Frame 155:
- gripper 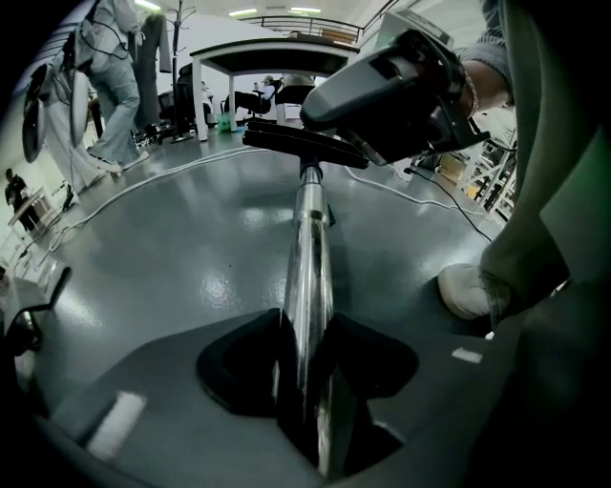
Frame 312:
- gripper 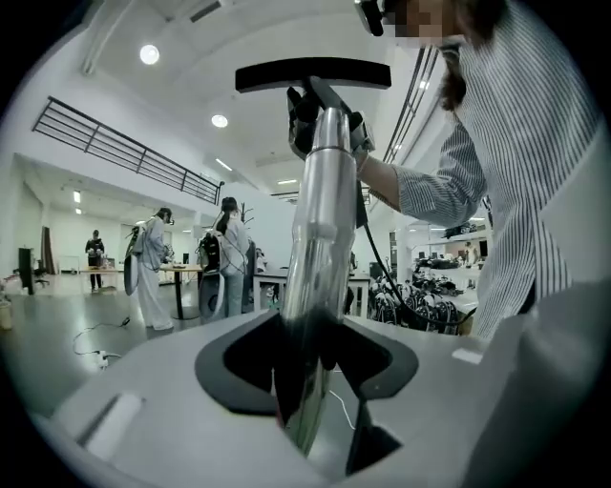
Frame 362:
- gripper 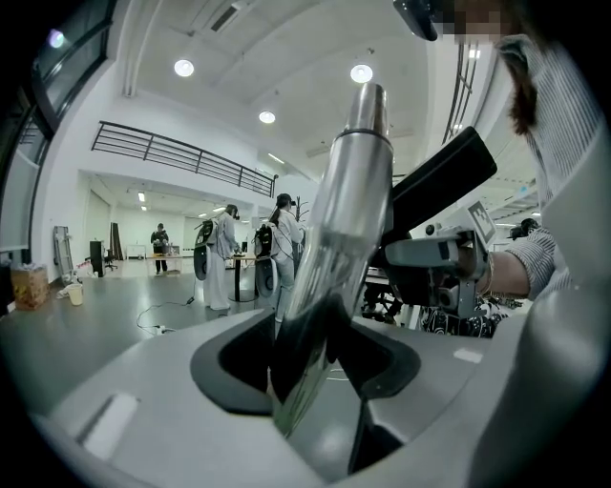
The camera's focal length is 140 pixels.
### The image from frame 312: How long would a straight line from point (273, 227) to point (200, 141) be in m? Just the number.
4.645

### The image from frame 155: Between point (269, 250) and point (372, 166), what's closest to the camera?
point (269, 250)

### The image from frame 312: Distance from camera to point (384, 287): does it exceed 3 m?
no

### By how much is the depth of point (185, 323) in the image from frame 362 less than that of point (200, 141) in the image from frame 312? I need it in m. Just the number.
2.933

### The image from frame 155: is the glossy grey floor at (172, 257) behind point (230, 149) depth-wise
no

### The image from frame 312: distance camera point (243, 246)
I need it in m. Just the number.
1.466

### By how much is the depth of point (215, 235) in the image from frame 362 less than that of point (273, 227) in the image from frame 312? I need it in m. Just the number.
2.659

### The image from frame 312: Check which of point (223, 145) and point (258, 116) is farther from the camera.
point (223, 145)

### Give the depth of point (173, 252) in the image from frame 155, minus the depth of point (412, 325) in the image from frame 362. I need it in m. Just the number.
-0.825

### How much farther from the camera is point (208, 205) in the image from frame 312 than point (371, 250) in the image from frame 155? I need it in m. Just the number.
4.497

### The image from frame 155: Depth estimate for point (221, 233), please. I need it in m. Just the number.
0.215

